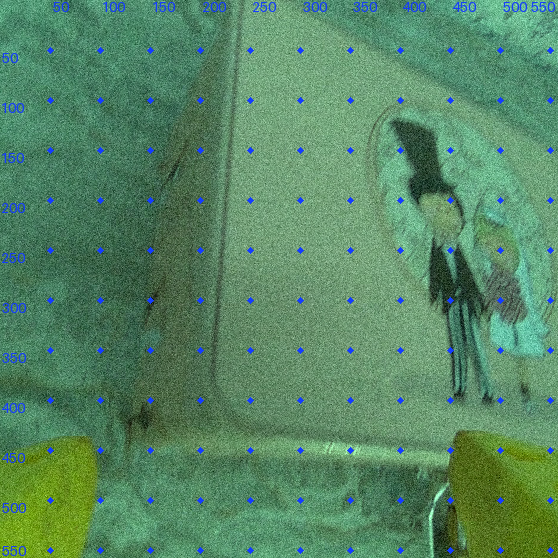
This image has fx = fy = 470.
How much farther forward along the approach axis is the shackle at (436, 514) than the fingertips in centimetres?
10.0 centimeters
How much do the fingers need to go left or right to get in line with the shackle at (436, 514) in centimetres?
9.3 centimeters to the right
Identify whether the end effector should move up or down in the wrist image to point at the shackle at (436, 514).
down
